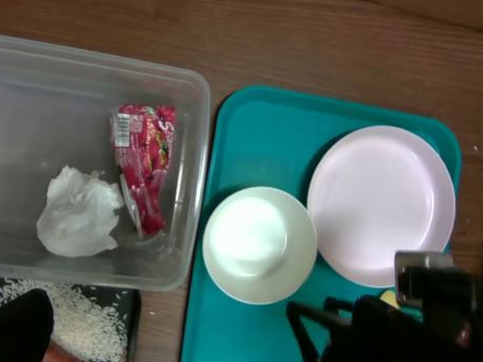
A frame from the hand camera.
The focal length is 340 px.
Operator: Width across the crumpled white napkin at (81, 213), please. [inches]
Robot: approximately 2.8 inches
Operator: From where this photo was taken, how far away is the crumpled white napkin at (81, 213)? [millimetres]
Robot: approximately 319 millimetres
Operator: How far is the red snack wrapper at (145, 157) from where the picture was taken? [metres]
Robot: approximately 0.361 metres
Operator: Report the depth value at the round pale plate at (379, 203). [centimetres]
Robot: approximately 41.2 centimetres
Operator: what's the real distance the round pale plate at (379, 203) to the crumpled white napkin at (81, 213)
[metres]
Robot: approximately 0.342 metres
